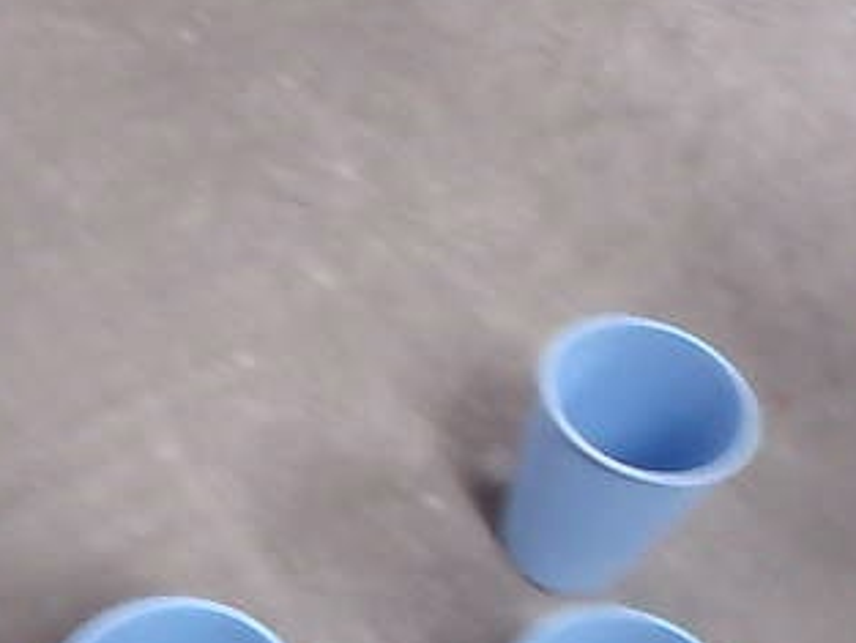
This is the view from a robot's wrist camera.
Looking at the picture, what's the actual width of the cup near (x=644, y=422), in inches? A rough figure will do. 3
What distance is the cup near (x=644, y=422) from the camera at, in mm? 525
